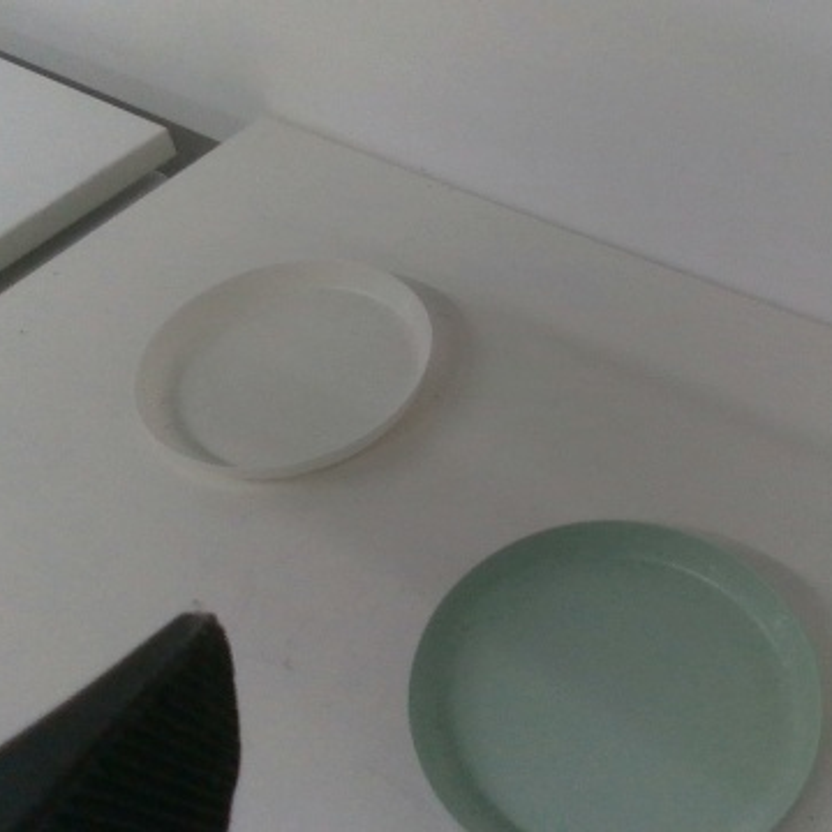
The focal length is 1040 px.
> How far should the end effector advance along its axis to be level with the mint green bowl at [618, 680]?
323 mm
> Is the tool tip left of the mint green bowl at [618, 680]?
yes
